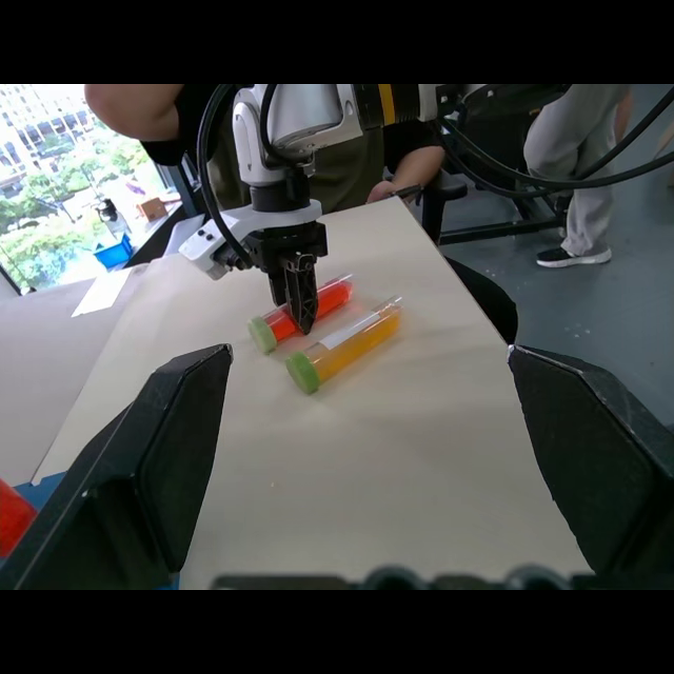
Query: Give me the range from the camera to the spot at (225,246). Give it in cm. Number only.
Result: 35.3
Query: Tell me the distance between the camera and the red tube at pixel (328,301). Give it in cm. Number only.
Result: 43.0
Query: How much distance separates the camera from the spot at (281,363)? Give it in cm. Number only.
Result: 39.9
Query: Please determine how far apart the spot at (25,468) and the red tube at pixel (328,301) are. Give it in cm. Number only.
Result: 31.7
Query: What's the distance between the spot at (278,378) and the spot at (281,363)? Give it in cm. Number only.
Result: 2.0
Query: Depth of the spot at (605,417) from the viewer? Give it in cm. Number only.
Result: 6.8
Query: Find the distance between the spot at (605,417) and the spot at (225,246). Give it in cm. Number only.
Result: 33.0
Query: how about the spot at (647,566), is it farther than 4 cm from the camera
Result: yes
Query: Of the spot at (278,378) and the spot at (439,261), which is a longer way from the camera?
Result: spot at (439,261)
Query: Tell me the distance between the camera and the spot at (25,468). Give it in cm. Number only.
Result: 36.7
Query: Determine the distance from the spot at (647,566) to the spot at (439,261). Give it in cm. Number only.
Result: 44.2
